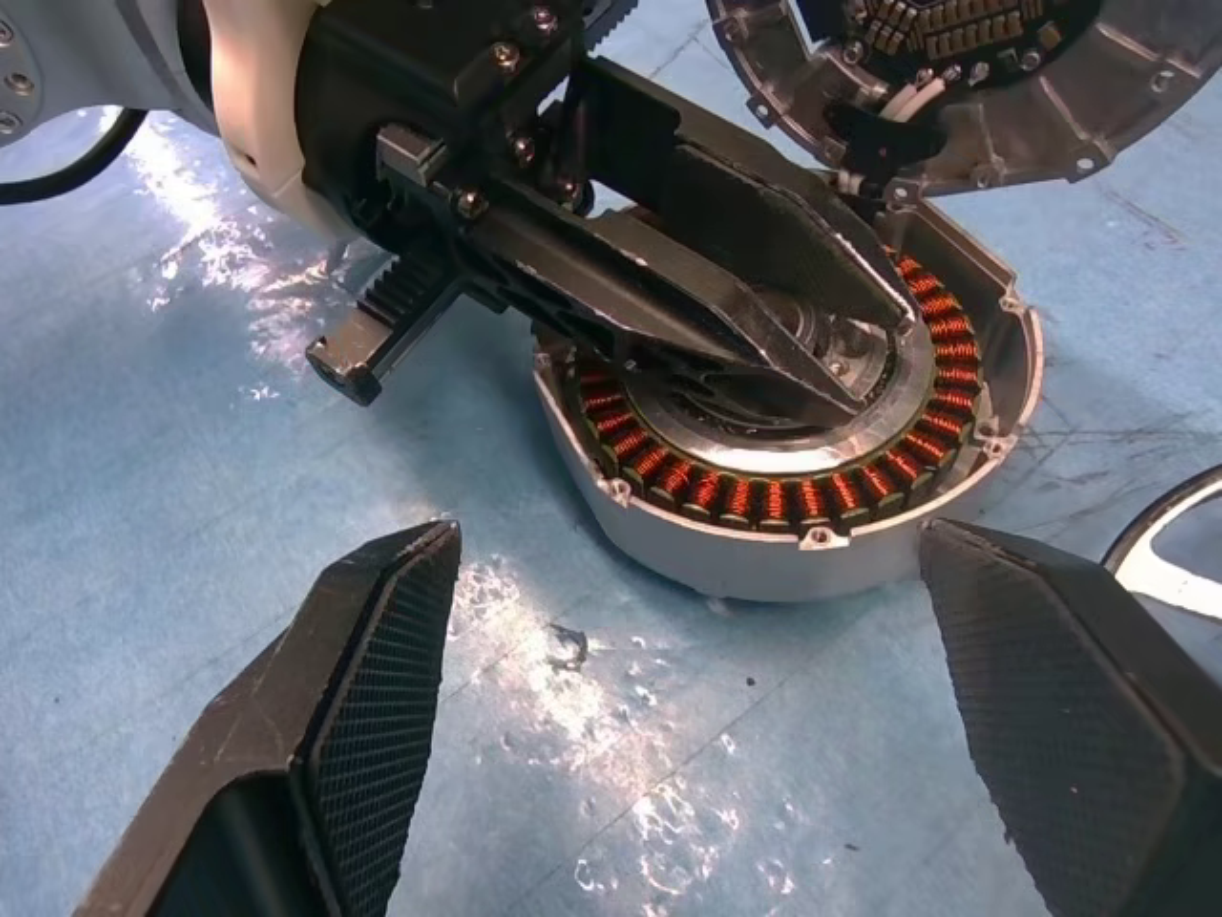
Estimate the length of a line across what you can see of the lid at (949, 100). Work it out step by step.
Real size ~ 7.6 cm
Edge pixels: (749, 100), (1184, 100)
Size in pixels = 1184 - 749 = 435 px
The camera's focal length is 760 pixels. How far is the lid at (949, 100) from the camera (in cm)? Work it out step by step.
Depth = focal length * real size / size in pixels = 760 * 7.6 / 435 = 13.3 cm
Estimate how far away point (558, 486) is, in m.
0.173
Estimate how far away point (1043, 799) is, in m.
0.074
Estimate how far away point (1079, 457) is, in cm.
15.9
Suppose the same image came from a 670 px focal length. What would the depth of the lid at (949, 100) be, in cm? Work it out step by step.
Depth = focal length * real size / size in pixels = 670 * 7.6 / 435 = 11.7 cm
